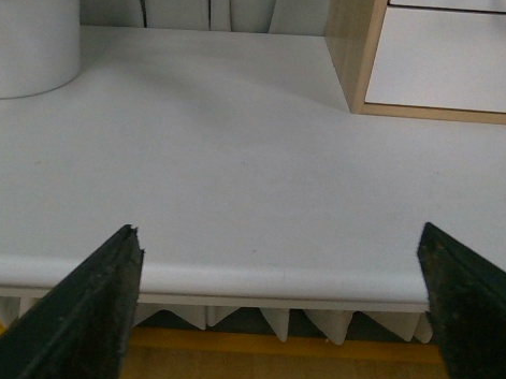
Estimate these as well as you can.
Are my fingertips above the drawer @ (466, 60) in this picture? no
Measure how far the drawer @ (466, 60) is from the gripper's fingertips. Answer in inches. 15.6 inches
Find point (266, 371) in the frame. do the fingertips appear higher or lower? higher
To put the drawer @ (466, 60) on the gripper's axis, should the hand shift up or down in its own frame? down
